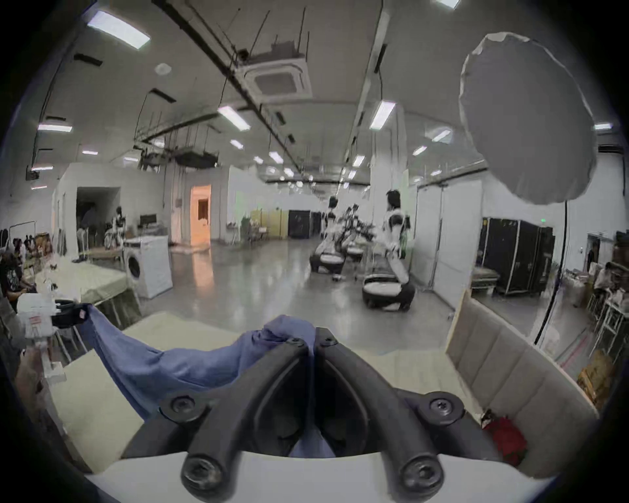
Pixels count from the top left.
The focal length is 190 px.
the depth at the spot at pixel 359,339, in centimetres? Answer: Roughly 169.5 cm from the viewpoint.
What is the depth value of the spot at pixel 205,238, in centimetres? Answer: 705.8 cm or so.
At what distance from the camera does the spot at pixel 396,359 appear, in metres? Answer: 0.828 m from the camera.
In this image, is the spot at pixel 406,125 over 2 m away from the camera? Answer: Yes.
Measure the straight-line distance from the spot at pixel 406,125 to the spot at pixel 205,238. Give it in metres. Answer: Roughly 9.190 m.
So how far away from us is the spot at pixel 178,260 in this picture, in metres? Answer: Depth: 4.117 m.
